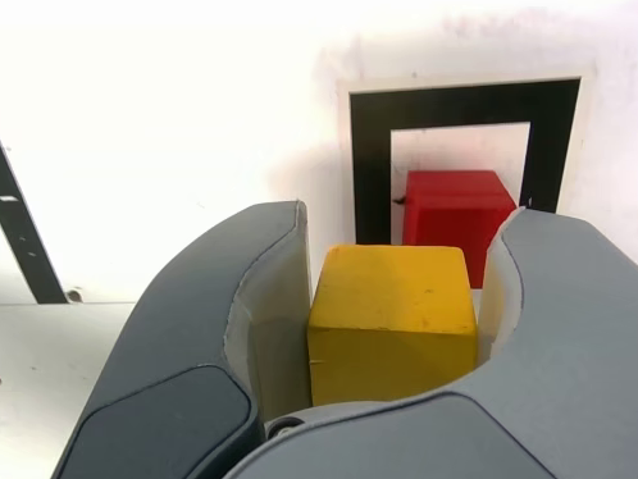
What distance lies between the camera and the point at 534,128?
0.742 ft

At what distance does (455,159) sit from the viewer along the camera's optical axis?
0.770ft

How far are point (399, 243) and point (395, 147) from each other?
0.052m

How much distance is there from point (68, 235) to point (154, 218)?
5.0 cm

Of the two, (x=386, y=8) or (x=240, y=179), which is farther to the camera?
(x=240, y=179)

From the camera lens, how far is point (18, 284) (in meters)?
0.282

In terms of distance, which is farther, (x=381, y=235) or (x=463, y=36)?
(x=381, y=235)

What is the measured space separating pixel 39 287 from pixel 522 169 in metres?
0.267

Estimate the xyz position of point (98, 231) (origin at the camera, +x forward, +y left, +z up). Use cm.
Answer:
(26.2, 11.7, 0.4)

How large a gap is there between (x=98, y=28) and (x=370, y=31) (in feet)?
0.380

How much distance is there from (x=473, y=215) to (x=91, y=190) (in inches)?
7.23

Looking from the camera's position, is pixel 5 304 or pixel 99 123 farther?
pixel 5 304

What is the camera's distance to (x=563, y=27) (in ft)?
0.674

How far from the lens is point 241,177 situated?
243 millimetres

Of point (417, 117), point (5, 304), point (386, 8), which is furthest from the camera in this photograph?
point (5, 304)

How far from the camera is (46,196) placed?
0.252 meters

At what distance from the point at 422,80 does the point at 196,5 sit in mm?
99

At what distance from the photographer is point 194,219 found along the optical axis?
256 mm

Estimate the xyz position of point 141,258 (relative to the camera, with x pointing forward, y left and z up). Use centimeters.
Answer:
(26.9, 9.7, -1.0)

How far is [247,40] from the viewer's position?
212 millimetres

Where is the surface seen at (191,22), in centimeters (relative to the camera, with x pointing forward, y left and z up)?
(20.9, 5.3, 9.1)

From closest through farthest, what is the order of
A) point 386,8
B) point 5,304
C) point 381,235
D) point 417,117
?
1. point 386,8
2. point 417,117
3. point 381,235
4. point 5,304

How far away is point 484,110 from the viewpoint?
22.3cm
